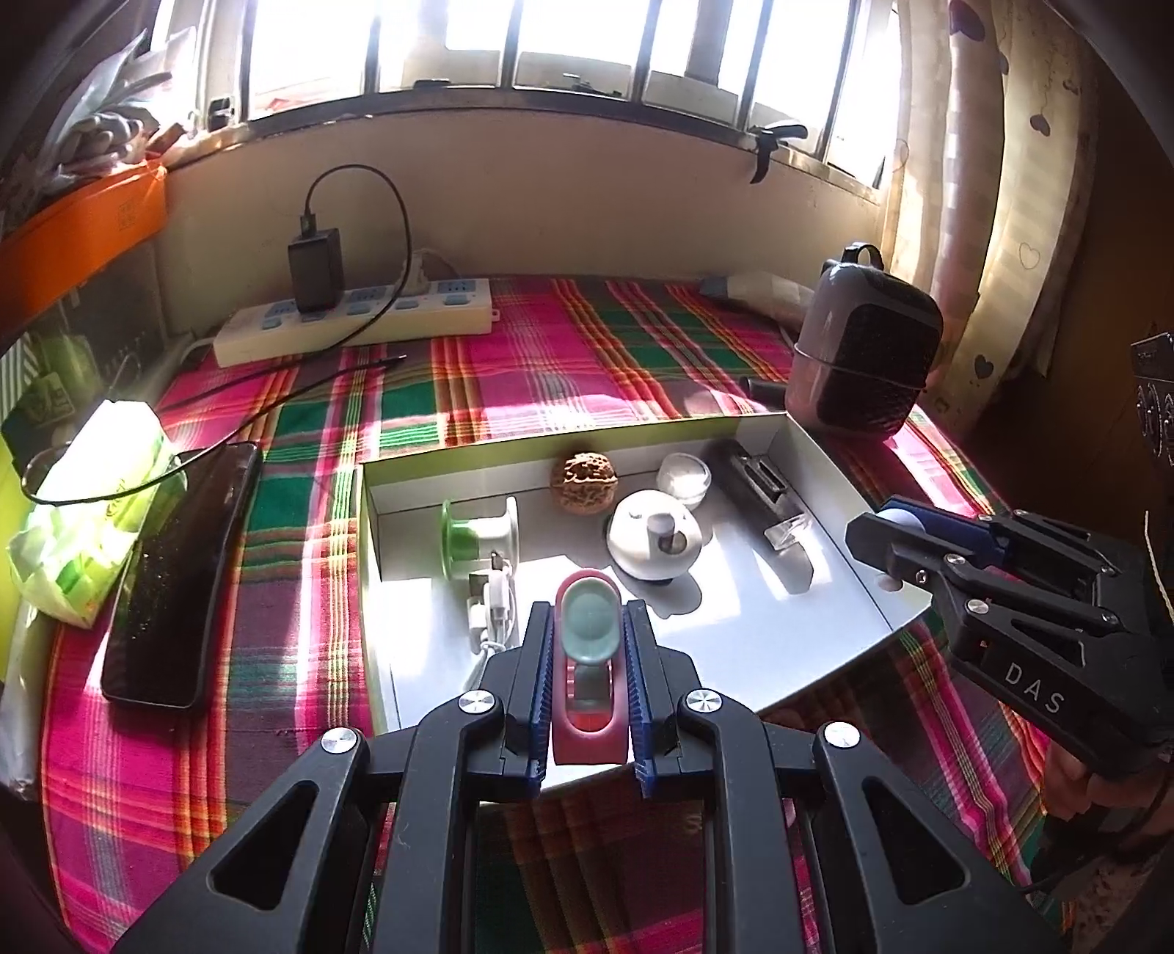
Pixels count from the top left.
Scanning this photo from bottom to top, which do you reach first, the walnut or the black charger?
The walnut.
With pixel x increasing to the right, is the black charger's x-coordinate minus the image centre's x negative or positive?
Negative.
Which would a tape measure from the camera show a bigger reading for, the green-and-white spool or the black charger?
The black charger.
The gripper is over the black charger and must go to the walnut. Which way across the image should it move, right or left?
Right.
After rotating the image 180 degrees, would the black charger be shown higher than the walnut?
No.
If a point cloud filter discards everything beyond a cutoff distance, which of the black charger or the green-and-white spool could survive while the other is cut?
The green-and-white spool.
